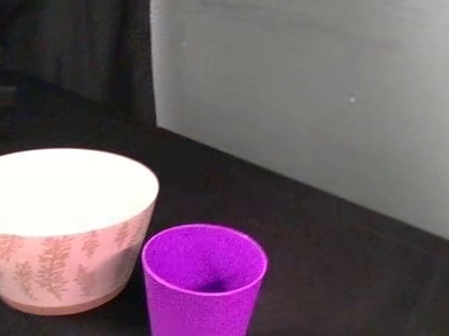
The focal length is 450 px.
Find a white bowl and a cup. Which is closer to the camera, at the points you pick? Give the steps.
White bowl: at (52, 221), depth ~ 36.1 cm
Cup: at (204, 270), depth ~ 27.7 cm
Depths: 27.7 < 36.1
Closer to the camera: cup
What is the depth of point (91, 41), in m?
0.943
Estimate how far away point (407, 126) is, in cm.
72.4
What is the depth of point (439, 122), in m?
0.691
